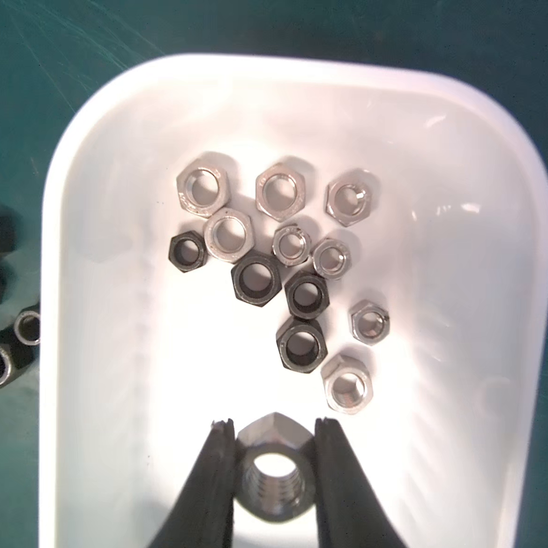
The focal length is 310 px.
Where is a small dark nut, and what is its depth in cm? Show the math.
Location: (186, 257)
Endpoints: (168, 257), (205, 245)
Span in pixels = √((205 − 168)² + (257 − 245)²) = 39 px
Actual span ≈ 1.9 cm
Depth = focal length × actual span / span in pixels = 310 × 1.9 / 39 = 15.1 cm
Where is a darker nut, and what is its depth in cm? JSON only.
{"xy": [258, 296], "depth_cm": 15.6}
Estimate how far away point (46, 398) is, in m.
0.105
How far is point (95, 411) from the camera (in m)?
0.128
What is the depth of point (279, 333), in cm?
16.0
